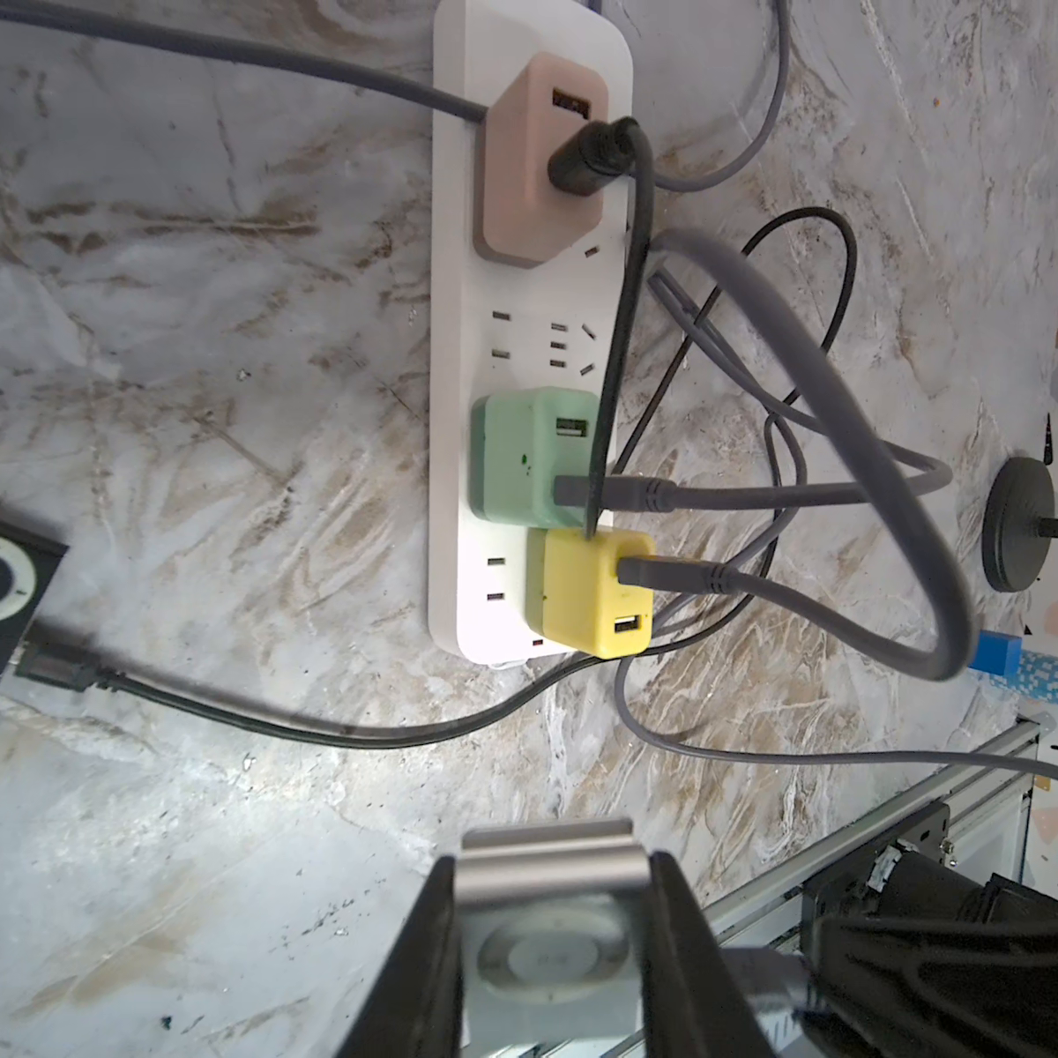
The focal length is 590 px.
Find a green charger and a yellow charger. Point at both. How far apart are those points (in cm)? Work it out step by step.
Green charger: at (531, 428), depth: about 18.0 cm
Yellow charger: at (595, 611), depth: about 19.9 cm
Offset across the image: about 5.8 cm
Depth offset = 19.9 - 18.0 = 1.9 cm
Distance = sqrt(offset across the image^2 + depth offset^2) = sqrt(5.8^2 + 1.9^2) = 6.1 cm
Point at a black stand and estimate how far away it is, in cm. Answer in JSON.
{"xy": [1018, 526], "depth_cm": 52.9}
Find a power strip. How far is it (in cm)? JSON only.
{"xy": [518, 321], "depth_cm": 22.1}
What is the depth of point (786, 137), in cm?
32.9
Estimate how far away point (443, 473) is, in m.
0.223
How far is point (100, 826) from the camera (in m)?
0.191
